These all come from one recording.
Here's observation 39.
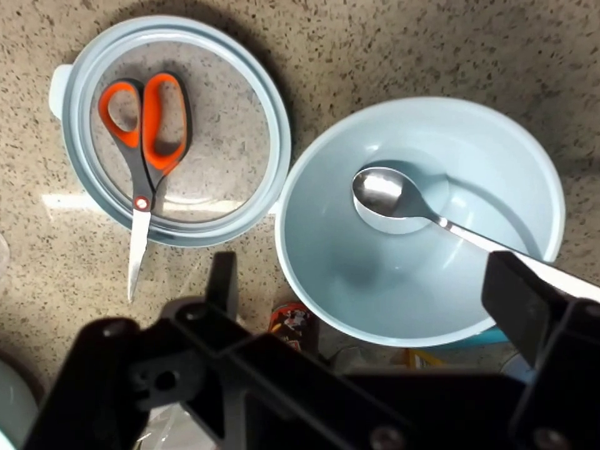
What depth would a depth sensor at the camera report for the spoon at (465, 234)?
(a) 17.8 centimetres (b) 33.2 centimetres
(b)
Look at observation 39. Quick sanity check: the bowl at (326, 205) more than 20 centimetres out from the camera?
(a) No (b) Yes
(b)
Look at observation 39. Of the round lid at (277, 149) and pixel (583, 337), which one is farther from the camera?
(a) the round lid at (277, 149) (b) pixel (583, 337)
(a)
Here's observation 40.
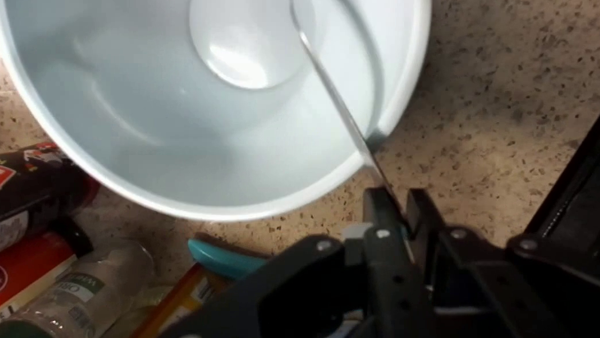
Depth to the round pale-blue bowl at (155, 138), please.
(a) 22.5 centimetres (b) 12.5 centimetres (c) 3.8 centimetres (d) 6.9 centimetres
(a)
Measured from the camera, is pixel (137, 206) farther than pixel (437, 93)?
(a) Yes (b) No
(a)
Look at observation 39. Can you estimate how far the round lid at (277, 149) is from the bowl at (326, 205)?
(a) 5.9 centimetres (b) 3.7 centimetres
(a)
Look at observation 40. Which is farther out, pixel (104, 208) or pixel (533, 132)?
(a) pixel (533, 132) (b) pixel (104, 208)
(b)
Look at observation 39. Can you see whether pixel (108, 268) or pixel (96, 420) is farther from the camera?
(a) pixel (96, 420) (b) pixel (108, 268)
(b)
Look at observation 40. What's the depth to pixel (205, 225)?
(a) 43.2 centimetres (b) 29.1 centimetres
(b)
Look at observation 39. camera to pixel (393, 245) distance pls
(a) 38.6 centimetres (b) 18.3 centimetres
(a)
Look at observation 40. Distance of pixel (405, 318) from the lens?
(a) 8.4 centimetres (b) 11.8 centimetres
(a)
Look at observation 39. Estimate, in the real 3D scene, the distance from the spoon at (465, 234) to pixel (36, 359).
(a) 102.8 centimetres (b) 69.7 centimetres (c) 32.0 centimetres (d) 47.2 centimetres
(d)
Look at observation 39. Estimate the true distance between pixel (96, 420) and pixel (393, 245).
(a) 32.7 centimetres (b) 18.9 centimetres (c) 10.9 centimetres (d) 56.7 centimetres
(a)
